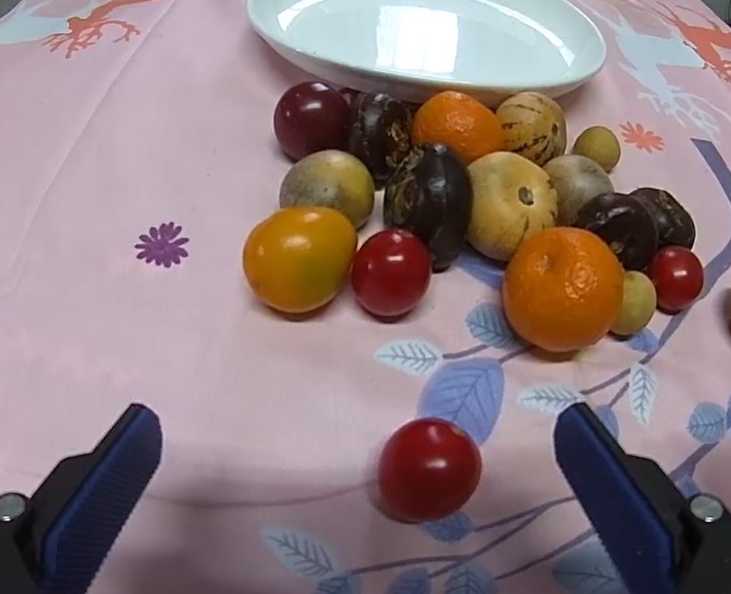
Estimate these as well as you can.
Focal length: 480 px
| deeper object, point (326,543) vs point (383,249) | Point (383,249) |
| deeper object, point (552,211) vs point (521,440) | Point (552,211) |
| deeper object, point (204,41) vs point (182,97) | Point (204,41) |
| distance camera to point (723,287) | 203 millimetres |
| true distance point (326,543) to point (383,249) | 101 millimetres |
